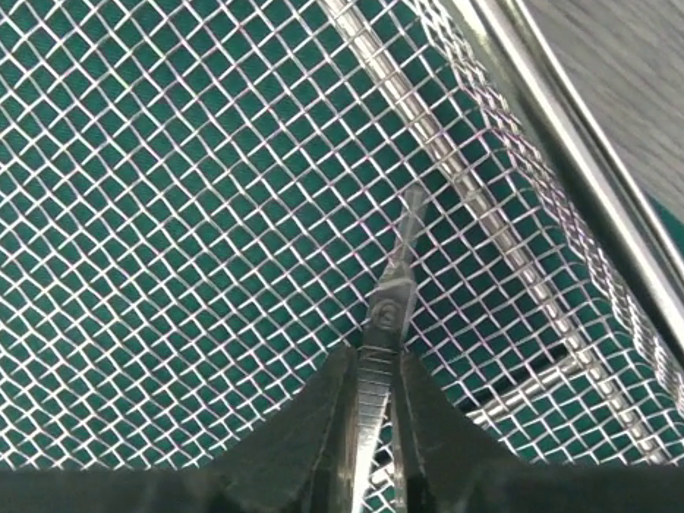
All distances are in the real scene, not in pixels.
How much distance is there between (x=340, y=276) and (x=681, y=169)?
7.8cm

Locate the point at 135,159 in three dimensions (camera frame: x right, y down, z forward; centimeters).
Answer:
(-4.5, -2.1, 14.2)

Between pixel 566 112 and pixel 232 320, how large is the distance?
0.105 meters

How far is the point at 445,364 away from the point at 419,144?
0.052m

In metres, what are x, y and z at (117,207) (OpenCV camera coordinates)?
(-0.050, -0.011, 0.146)

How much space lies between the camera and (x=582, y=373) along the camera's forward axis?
146 mm

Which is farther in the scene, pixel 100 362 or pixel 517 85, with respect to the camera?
pixel 100 362

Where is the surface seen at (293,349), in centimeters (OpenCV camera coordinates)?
(-1.1, 2.3, 15.4)

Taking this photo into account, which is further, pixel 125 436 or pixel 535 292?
pixel 125 436

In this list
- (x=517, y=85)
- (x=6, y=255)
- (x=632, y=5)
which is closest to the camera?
(x=517, y=85)

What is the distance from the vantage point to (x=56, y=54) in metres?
0.137

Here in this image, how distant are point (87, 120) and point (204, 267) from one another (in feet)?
0.131

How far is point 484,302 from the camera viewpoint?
143 mm

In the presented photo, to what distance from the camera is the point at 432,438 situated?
0.088m

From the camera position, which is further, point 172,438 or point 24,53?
point 172,438

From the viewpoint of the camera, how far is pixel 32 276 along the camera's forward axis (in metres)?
0.154

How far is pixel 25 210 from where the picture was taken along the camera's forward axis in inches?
5.88

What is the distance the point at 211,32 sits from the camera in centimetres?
13.2

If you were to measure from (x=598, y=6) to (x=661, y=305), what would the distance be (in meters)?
0.080

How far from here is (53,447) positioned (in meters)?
0.171

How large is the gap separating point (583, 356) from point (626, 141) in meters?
0.050

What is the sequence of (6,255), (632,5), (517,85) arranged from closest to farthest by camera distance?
(517,85), (632,5), (6,255)

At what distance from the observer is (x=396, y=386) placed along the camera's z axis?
0.121 m
